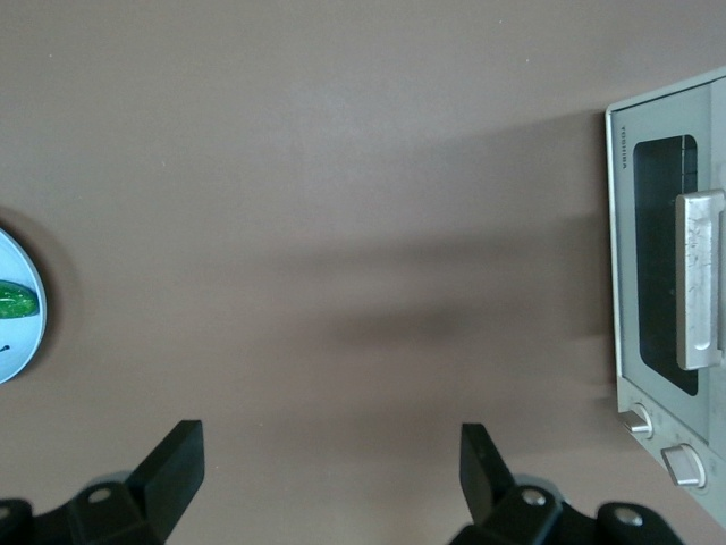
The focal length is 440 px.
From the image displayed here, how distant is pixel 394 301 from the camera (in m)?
0.520

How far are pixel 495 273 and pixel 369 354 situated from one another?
17.9 cm

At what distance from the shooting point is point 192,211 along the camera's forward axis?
1.652 ft

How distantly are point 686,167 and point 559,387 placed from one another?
298 mm

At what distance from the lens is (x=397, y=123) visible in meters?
0.480

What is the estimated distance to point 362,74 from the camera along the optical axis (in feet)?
1.543

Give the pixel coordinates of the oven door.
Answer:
(668, 267)

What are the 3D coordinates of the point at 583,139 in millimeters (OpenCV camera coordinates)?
(238, -148, 479)

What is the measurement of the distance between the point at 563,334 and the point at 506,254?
0.401 ft

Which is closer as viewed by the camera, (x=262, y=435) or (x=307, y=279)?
(x=307, y=279)

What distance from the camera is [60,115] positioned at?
0.484m

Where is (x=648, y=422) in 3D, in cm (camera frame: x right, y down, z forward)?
(29.0, 15.5, 44.7)

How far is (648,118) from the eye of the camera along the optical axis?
393mm

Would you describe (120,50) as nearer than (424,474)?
Yes

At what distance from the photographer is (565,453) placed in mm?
558

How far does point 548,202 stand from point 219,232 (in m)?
0.379

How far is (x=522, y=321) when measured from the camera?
1.713ft

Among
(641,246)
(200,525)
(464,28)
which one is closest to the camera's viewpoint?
(641,246)
